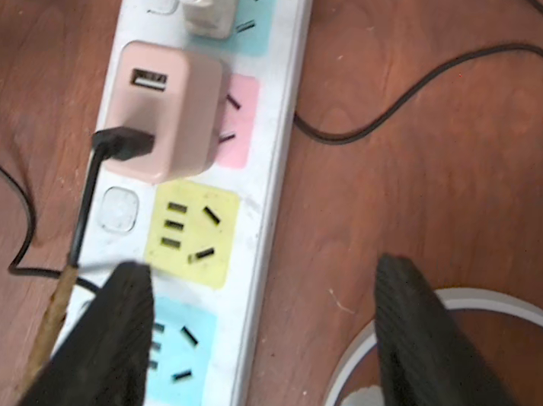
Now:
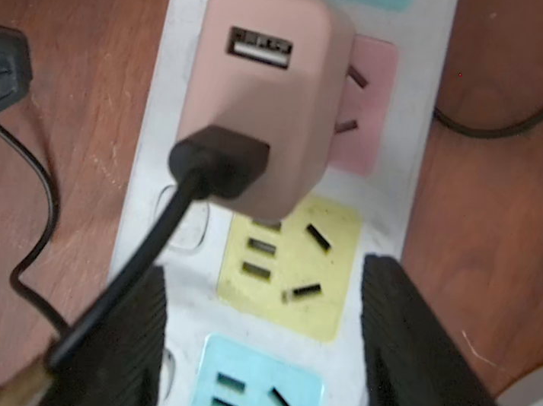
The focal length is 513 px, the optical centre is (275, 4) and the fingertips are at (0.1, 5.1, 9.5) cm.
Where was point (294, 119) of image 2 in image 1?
[168, 119]
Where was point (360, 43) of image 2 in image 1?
[234, 79]
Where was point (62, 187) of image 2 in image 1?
[37, 204]
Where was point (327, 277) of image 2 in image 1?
[217, 242]
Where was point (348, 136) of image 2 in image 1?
[228, 143]
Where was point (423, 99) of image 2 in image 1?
[276, 115]
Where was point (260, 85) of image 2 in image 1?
[149, 101]
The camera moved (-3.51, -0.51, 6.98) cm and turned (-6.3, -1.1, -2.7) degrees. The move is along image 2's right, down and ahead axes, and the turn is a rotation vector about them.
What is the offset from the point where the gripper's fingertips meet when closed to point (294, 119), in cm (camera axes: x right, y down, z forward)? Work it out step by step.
Match in image 1: (168, 119)
Lens distortion: small
Corrected for the turn = (168, 119) rotated by (6.3, 1.1, 2.7) degrees = (176, 56)
Disparity in x = 176 - 294 = -118 px
Pixels from centre = 176 - 275 = -99 px
Depth = (focal length * move right - pixels from centre * move ahead) / disparity = (513 * (-3.51) - (-99) * 6.98) / (-118) = (-1800.63 - (-691.02)) / (-118) = -1109.61 / (-118) = 9.4 cm
Right of the camera = (x - centre x) * depth / focal length = (294 - 275) * 9.4 / 513 = 0.3 cm
Down from the camera = (y - centre y) * depth / focal length = (119 - 4) * 9.4 / 513 = 2.1 cm
Offset = (right, down, depth) - fingertips = (0.3, 2.1, 9.4) - (0.1, 5.1, 9.5) = (0.2, -3.0, -0.1) cm
If I closed now, would that point be between the fingertips? no
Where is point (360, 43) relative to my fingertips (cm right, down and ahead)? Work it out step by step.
Match in image 1: (234, 79)
Lens distortion: small
Corrected for the turn = (234, 79) rotated by (6.3, 1.1, 2.7) degrees = (242, 20)
Disparity in x = 242 - 360 = -118 px
Pixels from centre = 242 - 275 = -33 px
Depth = (focal length * move right - pixels from centre * move ahead) / disparity = (513 * (-3.51) - (-33) * 6.98) / (-118) = (-1800.63 - (-230.34)) / (-118) = -1570.29 / (-118) = 13.3 cm
Right of the camera = (x - centre x) * depth / focal length = (360 - 275) * 13.3 / 513 = 2.2 cm
Down from the camera = (y - centre y) * depth / focal length = (43 - 4) * 13.3 / 513 = 1.0 cm
Offset = (right, down, depth) - fingertips = (2.2, 1.0, 13.3) - (0.1, 5.1, 9.5) = (2.1, -4.1, 3.8) cm
If I closed now, would that point be between the fingertips? no
